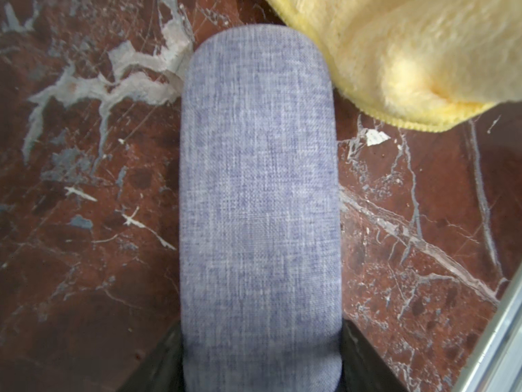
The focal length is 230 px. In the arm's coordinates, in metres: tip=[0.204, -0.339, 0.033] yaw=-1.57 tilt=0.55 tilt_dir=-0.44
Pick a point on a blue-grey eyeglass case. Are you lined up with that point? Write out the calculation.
Blue-grey eyeglass case: pixel (259, 211)
Where the gripper would land: (264, 332)
Offset right in the image ≈ -0.005 m
Offset up in the image ≈ 0.047 m
Image right, in the arm's axes = (cos(yaw), sin(yaw)) = (cos(-1.57), sin(-1.57)) = (0.001, -1.000)
Image up, in the arm's axes = (-sin(yaw), cos(yaw)) = (1.000, 0.001)
Move = offset right × image right + offset up × image up = -0.005 × (0.001, -1.000) + 0.047 × (1.000, 0.001) = (0.047, 0.005) m
Target = tip + move = (0.204, -0.339) + (0.047, 0.005) = (0.251, -0.334) m
Length of the move = √(0.047² + 0.005²) = 0.047 m
Lined up (within 0.02 m)? 0.047 ≥ 0.02, so no
